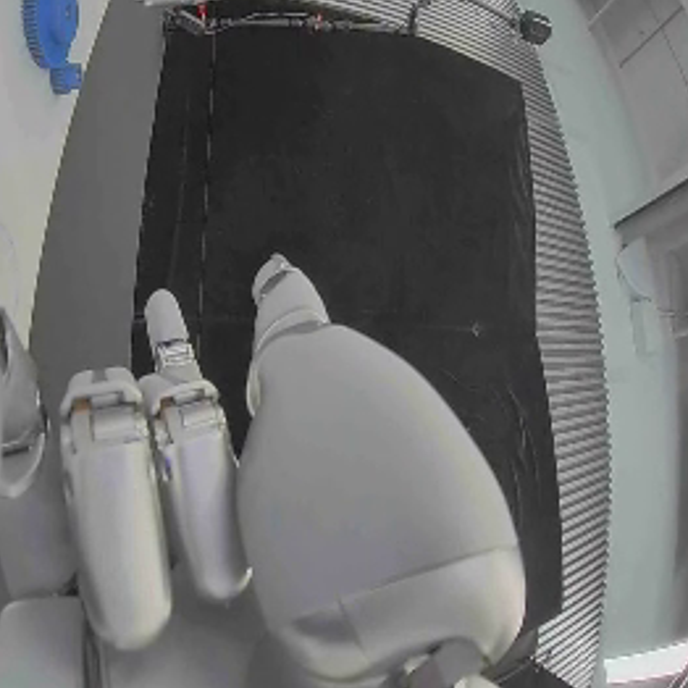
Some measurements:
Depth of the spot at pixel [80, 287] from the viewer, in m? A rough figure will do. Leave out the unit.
0.29
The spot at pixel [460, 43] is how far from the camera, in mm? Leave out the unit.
1300
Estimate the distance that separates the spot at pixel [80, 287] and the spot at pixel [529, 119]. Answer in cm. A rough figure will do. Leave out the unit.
183
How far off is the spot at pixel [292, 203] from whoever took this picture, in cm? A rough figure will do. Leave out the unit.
99
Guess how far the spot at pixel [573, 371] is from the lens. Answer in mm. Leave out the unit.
1382
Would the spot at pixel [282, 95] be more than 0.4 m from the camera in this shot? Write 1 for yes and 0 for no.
1
